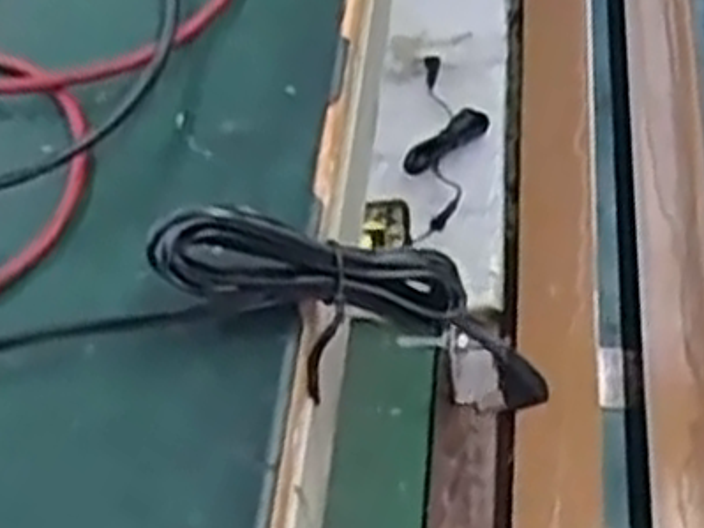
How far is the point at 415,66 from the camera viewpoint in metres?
1.052

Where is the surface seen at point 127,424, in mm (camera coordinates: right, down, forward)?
(-50, 36, 291)

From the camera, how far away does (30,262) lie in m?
0.328

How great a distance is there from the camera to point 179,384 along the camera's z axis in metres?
0.297

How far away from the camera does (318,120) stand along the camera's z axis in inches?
13.96

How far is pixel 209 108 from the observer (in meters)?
0.358

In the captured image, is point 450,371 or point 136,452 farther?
point 450,371

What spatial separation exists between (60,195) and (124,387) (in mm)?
67

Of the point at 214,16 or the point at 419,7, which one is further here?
the point at 419,7

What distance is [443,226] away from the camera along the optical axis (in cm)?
90.2

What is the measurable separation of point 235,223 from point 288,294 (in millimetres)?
21

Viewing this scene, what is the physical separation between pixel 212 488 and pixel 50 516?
0.114ft

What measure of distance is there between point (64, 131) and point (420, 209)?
602mm

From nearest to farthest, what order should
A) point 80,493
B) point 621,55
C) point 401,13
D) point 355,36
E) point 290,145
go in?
1. point 80,493
2. point 290,145
3. point 355,36
4. point 621,55
5. point 401,13

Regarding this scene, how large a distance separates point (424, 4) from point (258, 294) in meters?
0.841

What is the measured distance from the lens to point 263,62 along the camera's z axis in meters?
0.368

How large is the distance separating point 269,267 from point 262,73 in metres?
0.085

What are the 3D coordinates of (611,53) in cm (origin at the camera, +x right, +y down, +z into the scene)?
(19.9, -16.1, 97.8)

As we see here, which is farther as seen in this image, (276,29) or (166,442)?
(276,29)

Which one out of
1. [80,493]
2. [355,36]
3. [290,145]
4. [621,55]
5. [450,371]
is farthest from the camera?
[621,55]

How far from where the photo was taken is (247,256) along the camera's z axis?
299 millimetres

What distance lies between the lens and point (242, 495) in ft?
0.902

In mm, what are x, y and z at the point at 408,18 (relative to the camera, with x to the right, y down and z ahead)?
(48, -208, 1098)
